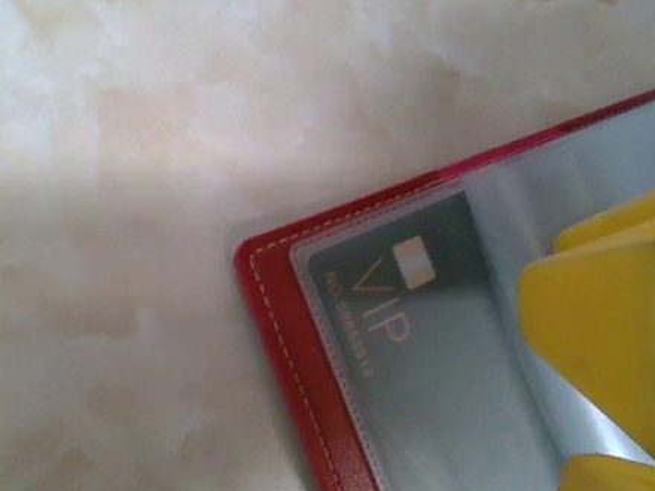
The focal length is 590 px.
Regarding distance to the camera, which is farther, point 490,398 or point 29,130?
point 490,398

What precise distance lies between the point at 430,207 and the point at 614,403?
0.067m

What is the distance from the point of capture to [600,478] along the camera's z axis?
0.087 metres

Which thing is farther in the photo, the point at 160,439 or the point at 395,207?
the point at 395,207

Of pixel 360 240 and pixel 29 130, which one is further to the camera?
pixel 360 240

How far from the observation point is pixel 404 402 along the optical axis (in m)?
0.139

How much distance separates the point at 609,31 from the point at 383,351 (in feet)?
0.406

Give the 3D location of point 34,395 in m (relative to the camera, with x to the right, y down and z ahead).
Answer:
(-0.058, 0.030, 0.110)

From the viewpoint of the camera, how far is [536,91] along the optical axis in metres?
0.172

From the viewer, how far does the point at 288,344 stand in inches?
5.11

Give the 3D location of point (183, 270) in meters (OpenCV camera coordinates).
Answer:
(-0.031, 0.005, 0.125)

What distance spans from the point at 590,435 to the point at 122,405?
0.378 ft

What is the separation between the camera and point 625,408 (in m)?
0.091

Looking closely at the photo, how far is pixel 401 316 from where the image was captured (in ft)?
0.461

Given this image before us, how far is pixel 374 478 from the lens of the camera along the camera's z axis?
5.31 inches

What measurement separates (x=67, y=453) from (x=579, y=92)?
0.543ft

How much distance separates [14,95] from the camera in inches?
4.52

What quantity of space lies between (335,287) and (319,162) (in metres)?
0.030

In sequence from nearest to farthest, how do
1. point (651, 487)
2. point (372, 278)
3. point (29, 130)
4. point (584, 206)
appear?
point (651, 487)
point (29, 130)
point (372, 278)
point (584, 206)

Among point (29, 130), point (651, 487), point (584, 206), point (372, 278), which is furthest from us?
point (584, 206)

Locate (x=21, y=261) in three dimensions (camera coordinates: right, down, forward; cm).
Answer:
(-6.1, 0.3, 11.2)

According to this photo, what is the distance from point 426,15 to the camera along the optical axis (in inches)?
6.28

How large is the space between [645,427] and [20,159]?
0.393 feet
